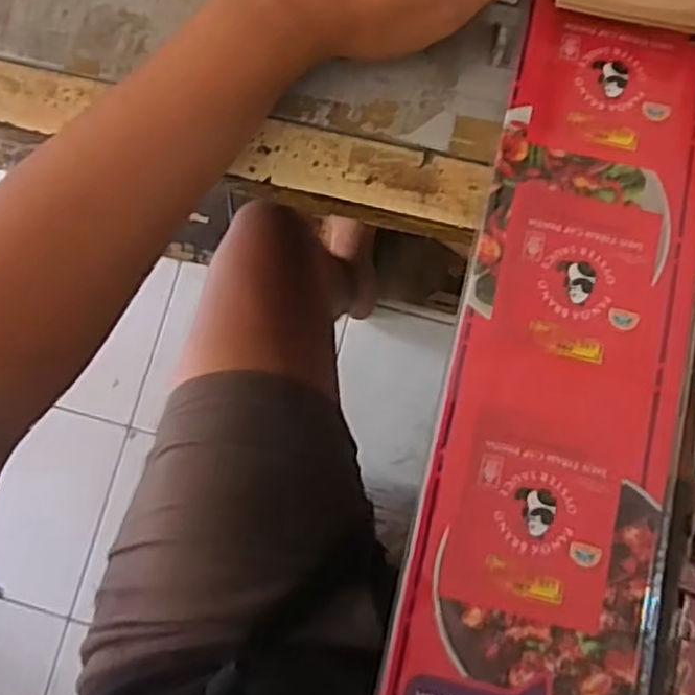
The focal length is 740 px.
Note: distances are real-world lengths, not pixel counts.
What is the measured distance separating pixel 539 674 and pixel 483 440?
0.10 metres

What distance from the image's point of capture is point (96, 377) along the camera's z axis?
1.23 meters

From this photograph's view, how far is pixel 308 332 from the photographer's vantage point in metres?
0.70

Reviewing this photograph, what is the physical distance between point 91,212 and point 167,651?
346 millimetres

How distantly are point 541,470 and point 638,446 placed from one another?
0.05 meters

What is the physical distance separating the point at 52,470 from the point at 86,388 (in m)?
0.15

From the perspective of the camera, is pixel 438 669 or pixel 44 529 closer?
pixel 438 669

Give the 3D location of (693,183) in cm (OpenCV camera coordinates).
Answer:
(17.0, -8.2, 36.2)

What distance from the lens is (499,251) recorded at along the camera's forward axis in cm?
35.7

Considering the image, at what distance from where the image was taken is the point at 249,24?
0.32 metres

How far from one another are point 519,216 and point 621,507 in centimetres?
14.1

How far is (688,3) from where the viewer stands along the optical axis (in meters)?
0.34

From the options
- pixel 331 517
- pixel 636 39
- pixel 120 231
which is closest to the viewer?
pixel 120 231

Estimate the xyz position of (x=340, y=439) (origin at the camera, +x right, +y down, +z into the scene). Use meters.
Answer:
(-0.007, 0.079, 0.678)

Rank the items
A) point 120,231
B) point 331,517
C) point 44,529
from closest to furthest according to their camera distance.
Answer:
1. point 120,231
2. point 331,517
3. point 44,529

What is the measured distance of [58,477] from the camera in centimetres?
124.4

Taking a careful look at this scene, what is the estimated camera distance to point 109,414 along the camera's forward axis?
124.5 centimetres

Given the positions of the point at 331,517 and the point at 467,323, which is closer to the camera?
the point at 467,323

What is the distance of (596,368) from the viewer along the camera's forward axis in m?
0.36

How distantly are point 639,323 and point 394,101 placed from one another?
0.16m

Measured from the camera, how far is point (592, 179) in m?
0.36

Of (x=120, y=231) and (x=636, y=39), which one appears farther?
(x=636, y=39)

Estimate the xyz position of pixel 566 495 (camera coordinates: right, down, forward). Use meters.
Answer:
(0.099, 0.066, 0.352)
